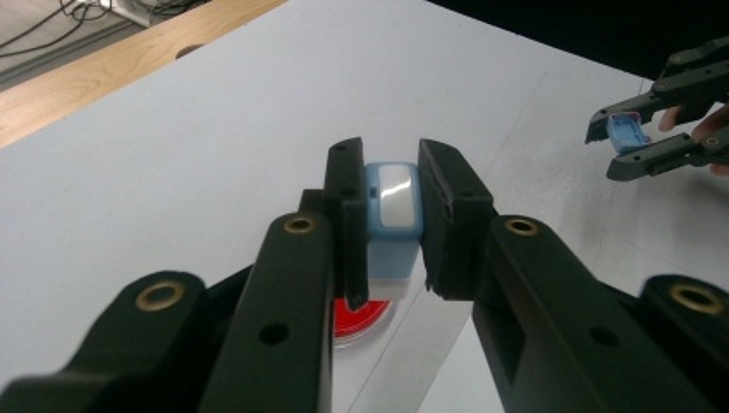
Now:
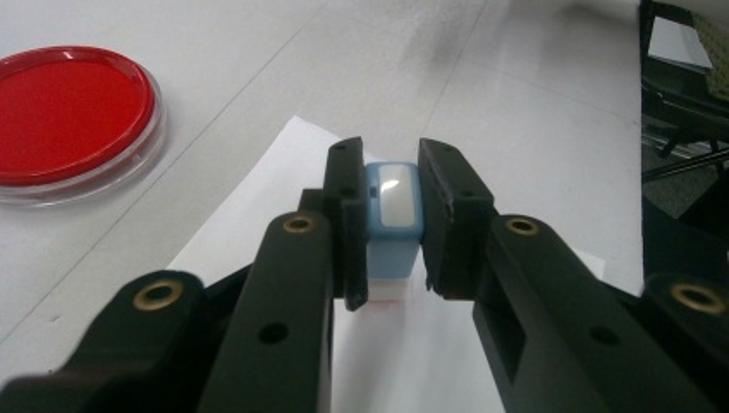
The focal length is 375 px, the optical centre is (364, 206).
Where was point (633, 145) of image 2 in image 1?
out of view
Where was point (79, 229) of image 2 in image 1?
[352, 372]
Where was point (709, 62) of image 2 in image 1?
out of view
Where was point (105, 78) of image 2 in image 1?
hidden
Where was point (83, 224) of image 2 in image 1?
[353, 367]
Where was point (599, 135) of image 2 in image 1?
out of view
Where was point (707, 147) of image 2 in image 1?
out of view
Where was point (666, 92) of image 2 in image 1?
out of view
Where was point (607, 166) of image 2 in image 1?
out of view
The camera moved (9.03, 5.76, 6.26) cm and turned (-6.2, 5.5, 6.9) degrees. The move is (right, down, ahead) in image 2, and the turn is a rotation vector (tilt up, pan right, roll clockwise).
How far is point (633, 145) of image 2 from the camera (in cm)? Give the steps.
Match in image 1: out of view, so can't triangulate
Depth by eye ≈ 19.8 cm
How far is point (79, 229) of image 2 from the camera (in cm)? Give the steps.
Match in image 1: (352, 372)
Lens distortion: small
With the camera's turn undone = (352, 372) rotated by (6.2, -5.5, -6.9) degrees = (334, 329)
Parallax in x = 334 - 79 = 255 px
Pixels from centre = 334 - 364 = -30 px
Depth = (focal length · move right - pixels from centre · move ahead) / parallax = (375 · 9.03 - (-30) · 6.26) / 255 = (3386.25 - (-187.8)) / 255 = 3574.05 / 255 = 14.0 cm
